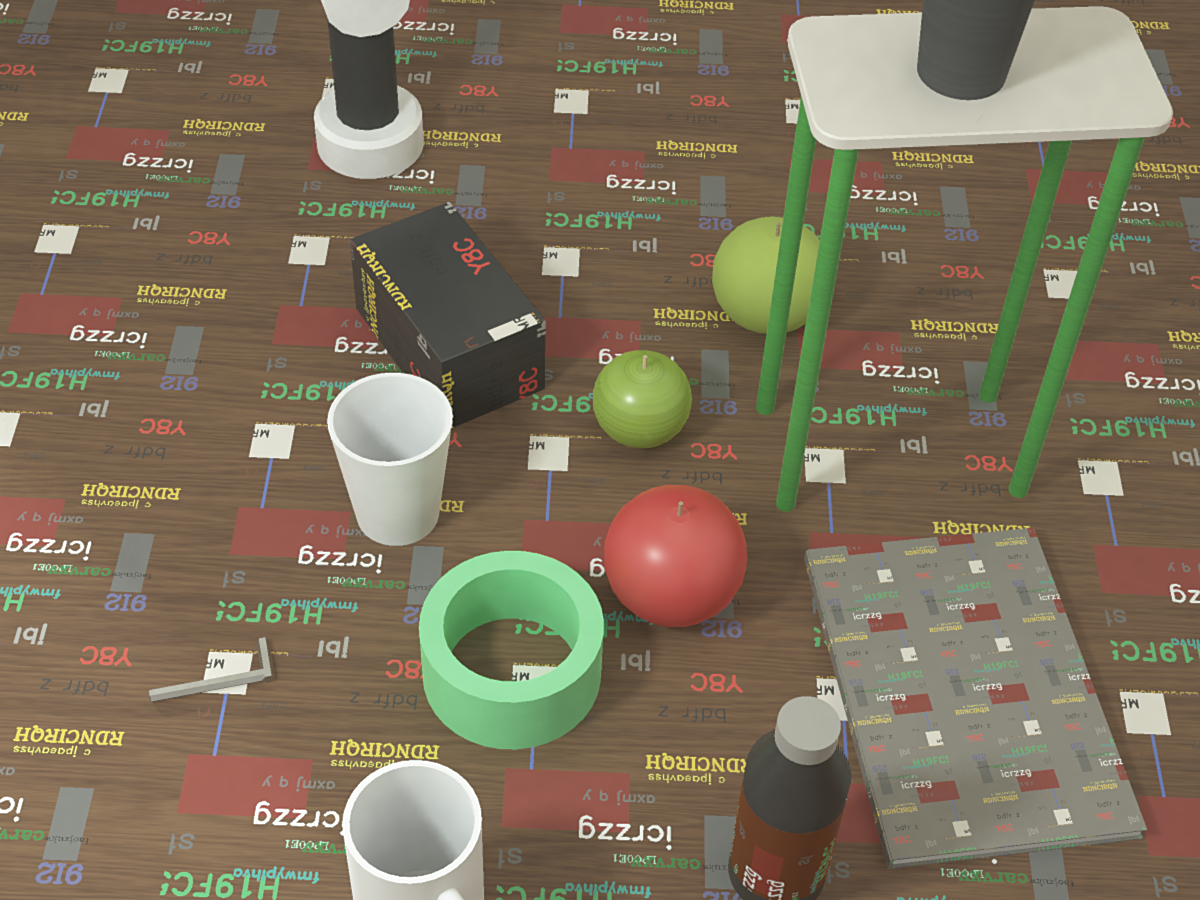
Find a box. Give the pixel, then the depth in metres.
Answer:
(449,311), 1.155 metres

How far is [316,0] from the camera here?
1.467 meters

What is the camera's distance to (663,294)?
1.264 metres

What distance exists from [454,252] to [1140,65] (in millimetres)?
447

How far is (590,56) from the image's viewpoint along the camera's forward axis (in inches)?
56.38

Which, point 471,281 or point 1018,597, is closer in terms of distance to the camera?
point 1018,597

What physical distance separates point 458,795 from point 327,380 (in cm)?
38.8

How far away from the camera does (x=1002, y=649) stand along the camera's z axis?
1068 mm

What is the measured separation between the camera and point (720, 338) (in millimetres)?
1238

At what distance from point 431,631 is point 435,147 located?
46.8cm

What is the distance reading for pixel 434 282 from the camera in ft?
3.842

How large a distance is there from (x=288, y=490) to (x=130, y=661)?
0.490ft

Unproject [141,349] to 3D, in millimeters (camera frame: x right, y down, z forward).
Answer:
(-302, -66, 1215)

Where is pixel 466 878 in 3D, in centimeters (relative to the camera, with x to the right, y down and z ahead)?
(-6.3, 20.3, 87.5)

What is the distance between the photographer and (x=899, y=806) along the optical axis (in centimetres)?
99.9

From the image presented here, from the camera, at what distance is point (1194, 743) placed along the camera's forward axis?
1.043 meters

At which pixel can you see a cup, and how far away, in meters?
(392, 434), 1.117 meters

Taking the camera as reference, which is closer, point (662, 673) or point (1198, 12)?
point (662, 673)
